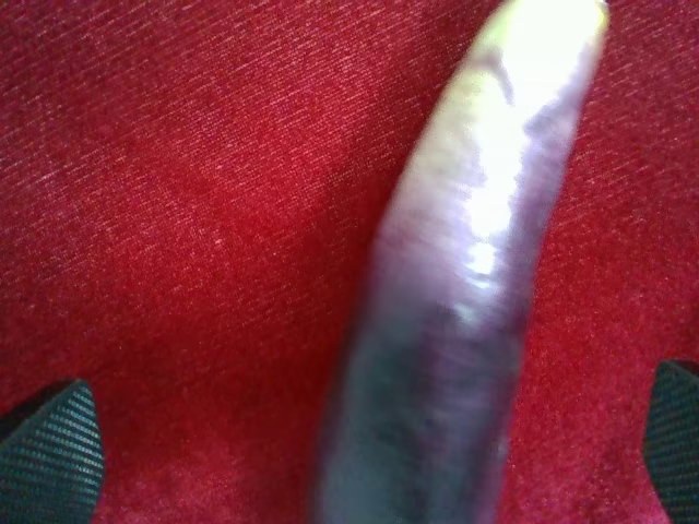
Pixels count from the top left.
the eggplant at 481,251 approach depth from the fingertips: 44 millimetres.
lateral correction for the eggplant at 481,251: Right 27 millimetres.
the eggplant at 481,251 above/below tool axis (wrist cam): Up 14 millimetres.
